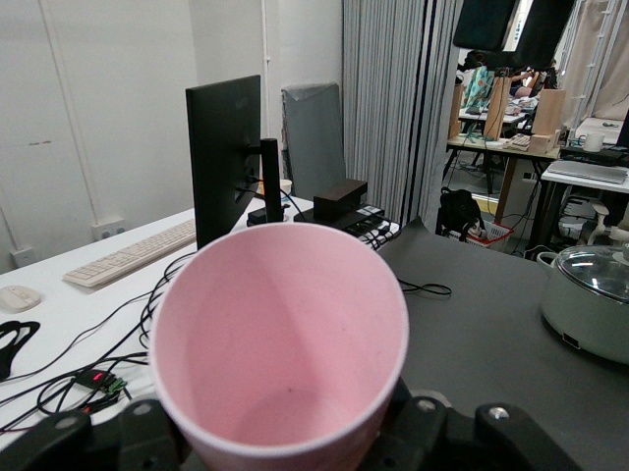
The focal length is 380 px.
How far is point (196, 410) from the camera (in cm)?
12.8
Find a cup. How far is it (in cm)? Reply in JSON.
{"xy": [280, 343], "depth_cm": 16.5}
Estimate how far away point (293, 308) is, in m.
0.157
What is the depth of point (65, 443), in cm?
9.8
